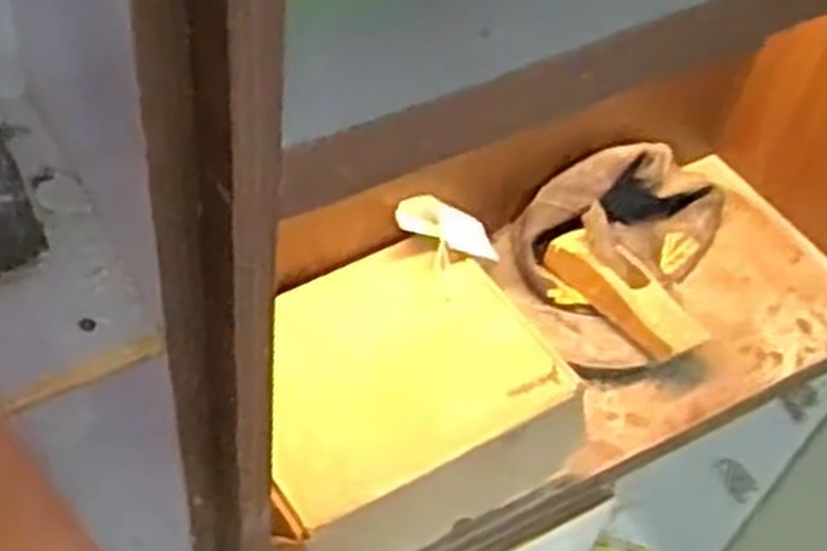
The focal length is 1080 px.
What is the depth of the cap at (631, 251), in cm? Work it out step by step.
Edges: (612, 145), (612, 380)
Real size ≈ 21.6 cm
Apparent size = 380 − 145 = 235 px
Depth = focal length × real size / apparent size = 1080 × 21.6 / 235 = 99.3 cm
